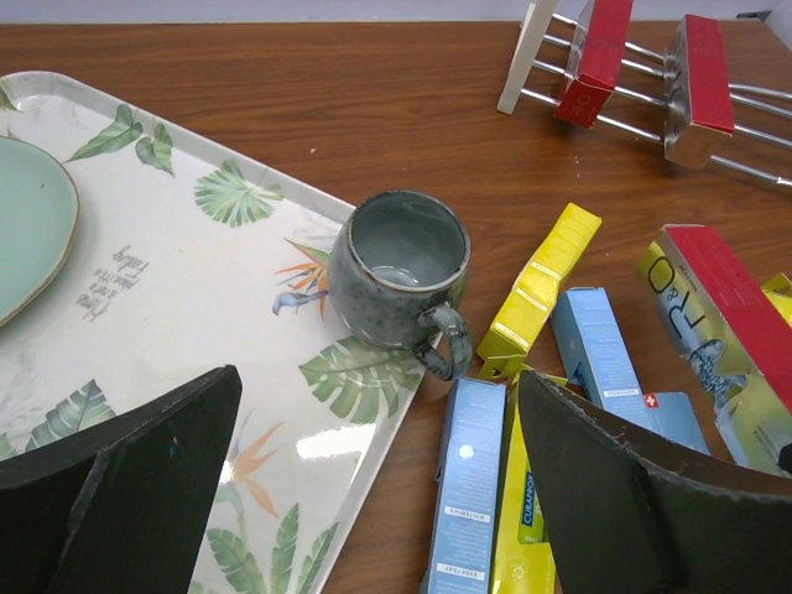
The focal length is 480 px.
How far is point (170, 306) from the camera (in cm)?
34.8
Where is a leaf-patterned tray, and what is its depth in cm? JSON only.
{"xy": [186, 248], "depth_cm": 37.5}
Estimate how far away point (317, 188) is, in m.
0.407
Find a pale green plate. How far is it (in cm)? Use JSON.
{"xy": [25, 223], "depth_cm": 35.3}
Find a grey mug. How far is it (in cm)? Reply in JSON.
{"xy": [402, 266], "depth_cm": 37.8}
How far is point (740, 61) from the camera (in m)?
0.654
